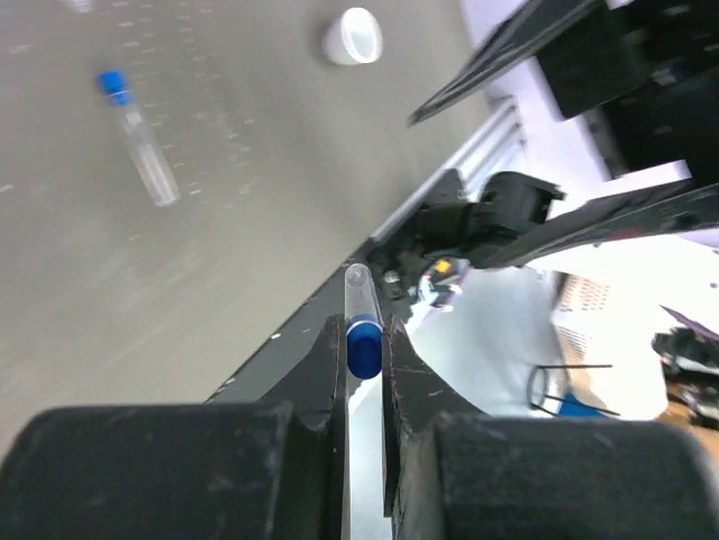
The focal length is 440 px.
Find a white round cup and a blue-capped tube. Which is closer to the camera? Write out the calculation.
White round cup: at (353, 38), depth ≈ 39.4 cm
Blue-capped tube: at (146, 152), depth ≈ 29.7 cm
Comparison: 29.7 < 39.4
Closer to the camera: blue-capped tube
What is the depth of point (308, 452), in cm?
4.5
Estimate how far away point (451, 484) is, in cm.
3.0
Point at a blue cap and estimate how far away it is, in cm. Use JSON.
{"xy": [365, 336], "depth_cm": 11.8}
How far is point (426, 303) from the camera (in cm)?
53.8
